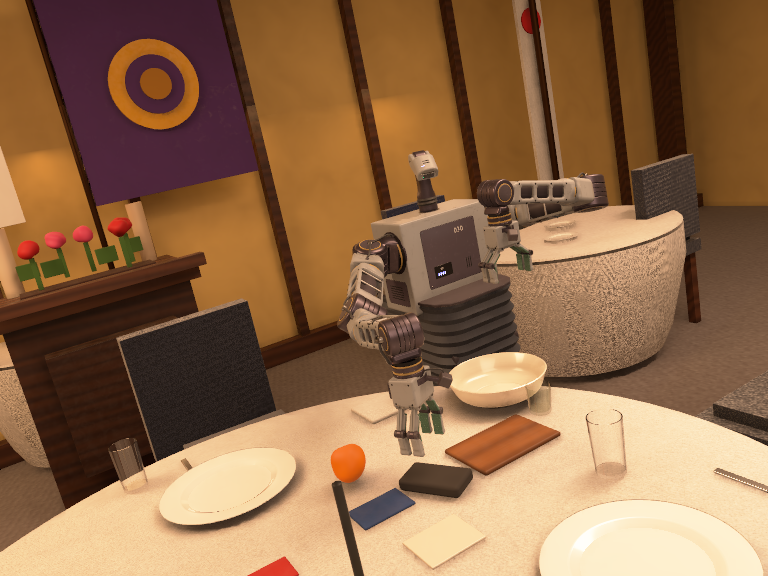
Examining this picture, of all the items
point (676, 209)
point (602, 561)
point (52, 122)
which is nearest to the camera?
point (602, 561)

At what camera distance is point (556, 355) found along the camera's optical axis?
332.6 centimetres

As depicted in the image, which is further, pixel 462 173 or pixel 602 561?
pixel 462 173

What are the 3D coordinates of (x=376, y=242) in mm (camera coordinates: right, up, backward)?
(-23, 138, -1967)

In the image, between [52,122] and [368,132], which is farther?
[368,132]

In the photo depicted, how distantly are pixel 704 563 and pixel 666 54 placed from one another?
624.4 centimetres

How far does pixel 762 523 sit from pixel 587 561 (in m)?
0.293

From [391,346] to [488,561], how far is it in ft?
1.358

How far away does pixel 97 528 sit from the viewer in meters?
1.471

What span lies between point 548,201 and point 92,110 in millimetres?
2998

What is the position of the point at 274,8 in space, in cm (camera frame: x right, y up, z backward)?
(-76.4, 195.1, -453.3)

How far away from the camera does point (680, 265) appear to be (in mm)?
3312

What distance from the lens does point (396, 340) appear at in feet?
4.092

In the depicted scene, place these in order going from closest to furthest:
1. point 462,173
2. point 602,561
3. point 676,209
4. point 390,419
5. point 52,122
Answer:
point 602,561 → point 390,419 → point 676,209 → point 52,122 → point 462,173

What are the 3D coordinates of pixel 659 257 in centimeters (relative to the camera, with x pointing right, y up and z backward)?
(133.9, 14.8, -315.5)

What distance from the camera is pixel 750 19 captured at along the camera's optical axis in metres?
6.004

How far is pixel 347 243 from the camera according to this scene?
5.015 m

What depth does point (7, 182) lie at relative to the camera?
11.713ft

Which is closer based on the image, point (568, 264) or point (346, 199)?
point (568, 264)

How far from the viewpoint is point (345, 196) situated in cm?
496.3

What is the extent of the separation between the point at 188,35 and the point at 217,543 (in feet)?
11.350

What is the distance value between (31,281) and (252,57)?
2059 millimetres

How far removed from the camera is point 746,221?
19.542 ft
